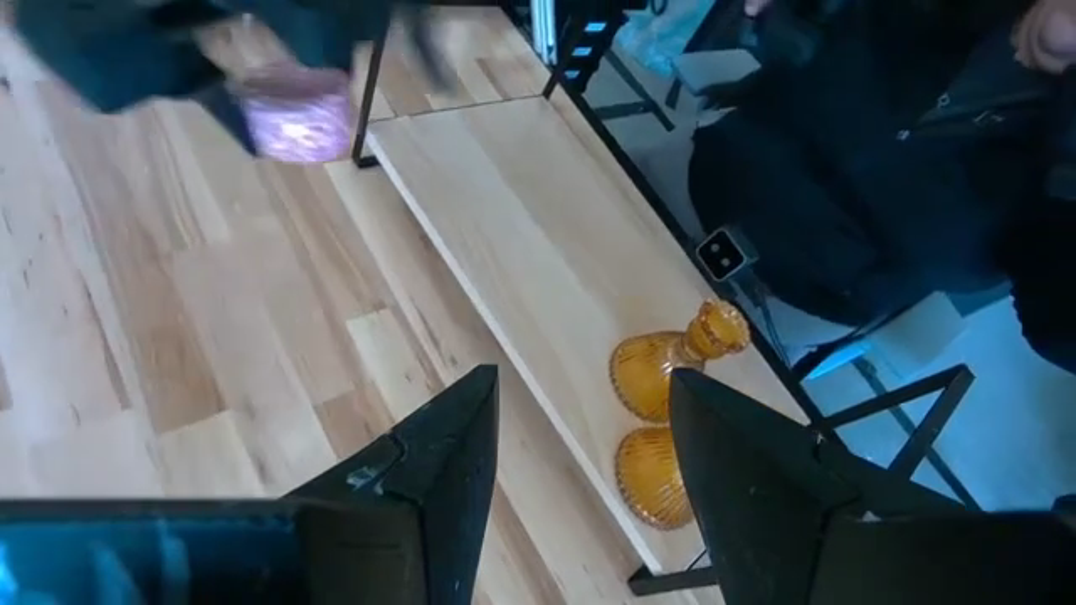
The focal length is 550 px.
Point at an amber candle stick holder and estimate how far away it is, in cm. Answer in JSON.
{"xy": [651, 353], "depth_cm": 39.6}
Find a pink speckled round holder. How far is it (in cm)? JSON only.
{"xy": [293, 94], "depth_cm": 29.6}
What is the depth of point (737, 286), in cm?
56.5
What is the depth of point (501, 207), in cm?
45.3
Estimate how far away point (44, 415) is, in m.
0.296
